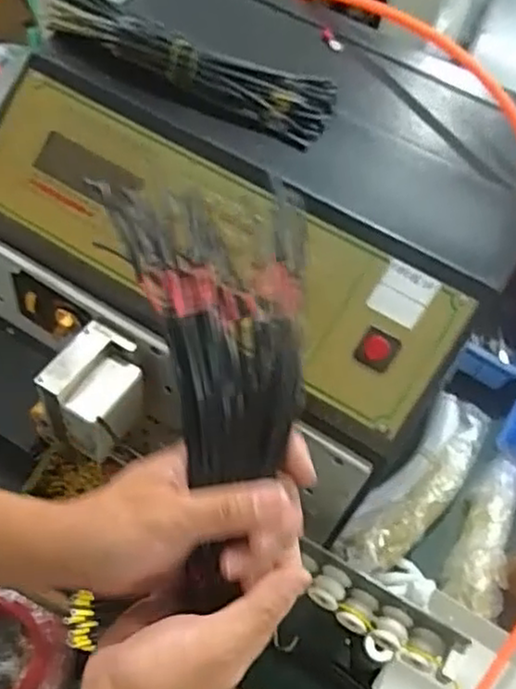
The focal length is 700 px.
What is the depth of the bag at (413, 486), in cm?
80.9
